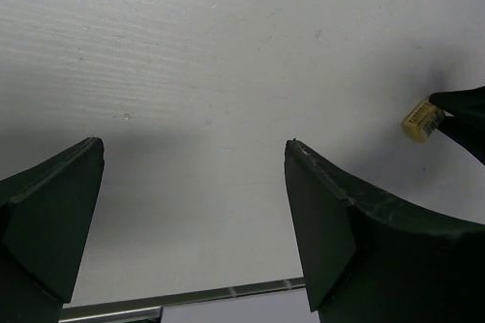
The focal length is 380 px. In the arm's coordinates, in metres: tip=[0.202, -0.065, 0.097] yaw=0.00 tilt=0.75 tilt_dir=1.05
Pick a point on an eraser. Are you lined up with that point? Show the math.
Eraser: pixel (422, 119)
Where the gripper would land, going straight down: (136, 99)
Error right in the image ≈ 0.235 m
Error up in the image ≈ -0.038 m
Image right, in the arm's axes = (cos(yaw), sin(yaw)) = (cos(0.00), sin(0.00)) = (1.000, 0.000)
Image up, in the arm's axes = (-sin(yaw), cos(yaw)) = (0.000, 1.000)
Move = error right · image right + error up · image up = 0.235 · (1.000, 0.000) + (-0.038) · (0.000, 1.000) = (0.235, -0.038) m
Goal = tip + move = (0.202, -0.065) + (0.235, -0.038) = (0.437, -0.103) m
Length of the move = √(0.235² + (-0.038)²) = 0.238 m
Lined up (within 0.02 m)? 0.238 ≥ 0.02, so no
